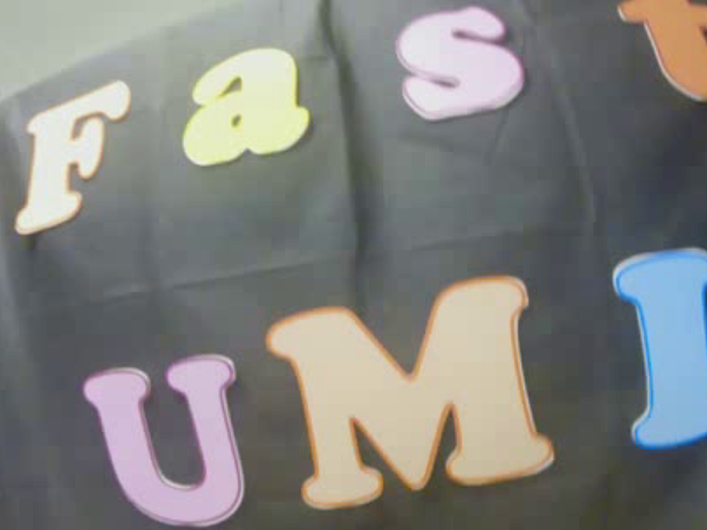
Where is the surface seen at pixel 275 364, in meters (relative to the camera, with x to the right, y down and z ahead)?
(-0.114, 0.162, 0.799)

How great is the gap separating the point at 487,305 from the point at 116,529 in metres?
0.72

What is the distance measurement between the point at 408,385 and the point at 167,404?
0.38 meters

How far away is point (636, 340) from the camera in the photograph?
707mm

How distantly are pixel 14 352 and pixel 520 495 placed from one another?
2.861ft

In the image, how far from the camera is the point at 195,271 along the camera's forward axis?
0.85 metres

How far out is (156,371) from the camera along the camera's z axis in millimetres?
826

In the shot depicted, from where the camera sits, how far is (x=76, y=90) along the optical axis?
1.00 m

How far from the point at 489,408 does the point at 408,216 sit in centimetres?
33.0

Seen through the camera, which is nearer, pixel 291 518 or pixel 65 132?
pixel 291 518

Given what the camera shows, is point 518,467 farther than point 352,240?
No

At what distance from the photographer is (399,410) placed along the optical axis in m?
0.75

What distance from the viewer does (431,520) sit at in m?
0.71

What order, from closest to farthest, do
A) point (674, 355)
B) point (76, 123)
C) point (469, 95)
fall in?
point (674, 355) → point (469, 95) → point (76, 123)

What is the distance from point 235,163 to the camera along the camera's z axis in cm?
88.4

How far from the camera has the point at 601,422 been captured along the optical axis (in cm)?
69.6

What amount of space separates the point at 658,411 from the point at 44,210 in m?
1.09

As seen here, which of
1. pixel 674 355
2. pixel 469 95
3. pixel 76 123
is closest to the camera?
pixel 674 355

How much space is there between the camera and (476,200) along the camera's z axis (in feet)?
2.60

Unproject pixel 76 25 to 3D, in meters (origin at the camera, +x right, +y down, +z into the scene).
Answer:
(-0.807, -0.839, 1.373)

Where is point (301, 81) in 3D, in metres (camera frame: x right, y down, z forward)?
(-0.087, -0.351, 0.893)

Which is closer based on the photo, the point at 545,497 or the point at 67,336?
the point at 545,497

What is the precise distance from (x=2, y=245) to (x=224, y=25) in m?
0.61
